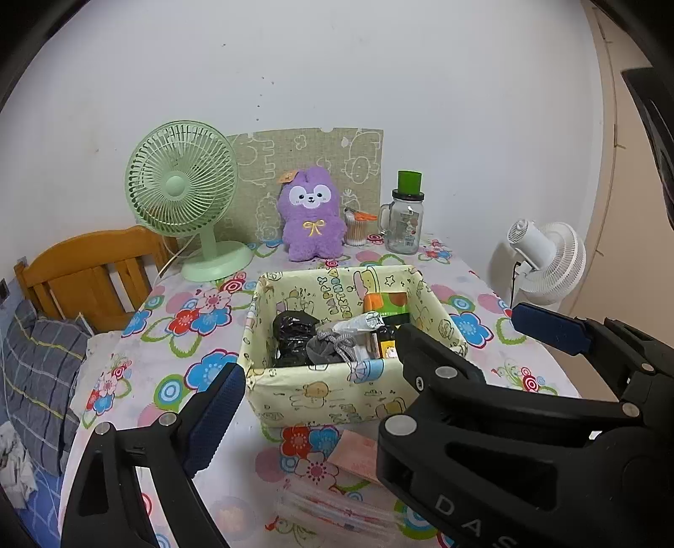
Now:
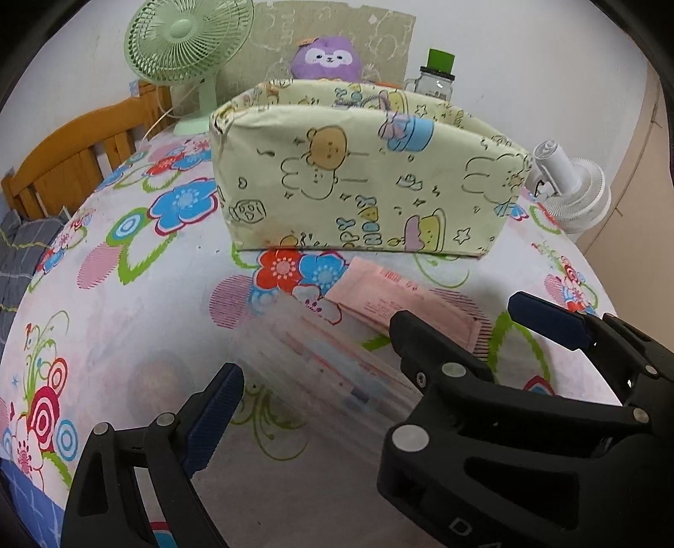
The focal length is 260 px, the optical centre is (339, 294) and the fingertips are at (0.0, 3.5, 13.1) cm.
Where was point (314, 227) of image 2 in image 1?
[315, 418]
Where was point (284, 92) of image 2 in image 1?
[276, 284]
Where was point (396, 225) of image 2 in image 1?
[369, 411]
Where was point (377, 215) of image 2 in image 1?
[355, 410]
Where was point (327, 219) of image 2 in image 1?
[323, 415]
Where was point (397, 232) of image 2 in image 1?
[371, 413]
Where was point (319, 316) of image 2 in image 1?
[325, 473]
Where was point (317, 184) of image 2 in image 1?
[314, 403]
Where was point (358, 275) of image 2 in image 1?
[347, 444]
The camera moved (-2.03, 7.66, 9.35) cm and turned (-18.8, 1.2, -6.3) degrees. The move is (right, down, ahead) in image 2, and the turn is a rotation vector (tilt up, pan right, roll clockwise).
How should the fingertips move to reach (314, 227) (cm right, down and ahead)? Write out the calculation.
Match in image 1: (315, 418)
Lens distortion: too large to triangulate
Depth ≈ 15.5 cm
Right of the camera = (x − centre x) × depth ÷ focal length = (314 − 339) × 15.5 ÷ 260 = -1.5 cm
Down from the camera = (y − centre y) × depth ÷ focal length = (227 − 294) × 15.5 ÷ 260 = -4.0 cm
Offset = (right, down, depth) − fingertips = (-1.5, -4.0, 15.5) − (0.0, 3.5, 13.1) = (-1.5, -7.5, 2.4) cm
Between the fingers? no
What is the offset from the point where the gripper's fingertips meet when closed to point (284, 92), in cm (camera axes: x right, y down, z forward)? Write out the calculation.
Match in image 1: (276, 284)
Lens distortion: too large to triangulate
Depth ≈ 18.8 cm
Right of the camera ≈ -5.3 cm
Down from the camera ≈ -19.3 cm
Offset = (right, down, depth) − fingertips = (-5.3, -19.3, 18.8) − (0.0, 3.5, 13.1) = (-5.3, -22.8, 5.7) cm
Between the fingers? no
